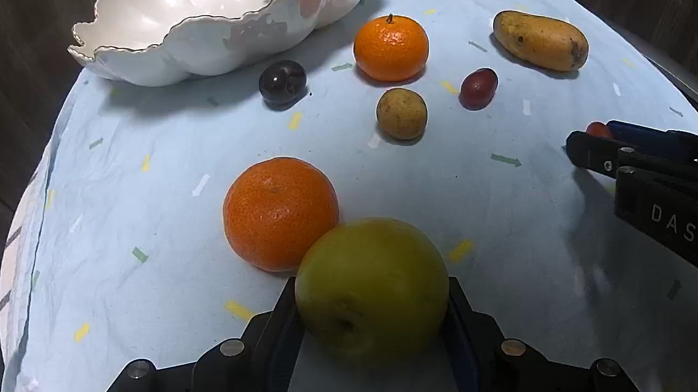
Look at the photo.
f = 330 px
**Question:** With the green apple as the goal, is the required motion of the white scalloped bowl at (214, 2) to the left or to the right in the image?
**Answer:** Right.

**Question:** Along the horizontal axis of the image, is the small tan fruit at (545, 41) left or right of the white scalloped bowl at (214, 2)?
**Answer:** Right.

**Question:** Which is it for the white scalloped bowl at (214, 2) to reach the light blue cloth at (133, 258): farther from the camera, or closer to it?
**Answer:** Closer.

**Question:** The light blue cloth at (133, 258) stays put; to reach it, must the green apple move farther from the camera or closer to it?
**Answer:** Farther.

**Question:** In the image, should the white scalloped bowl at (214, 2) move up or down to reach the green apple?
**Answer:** Down.

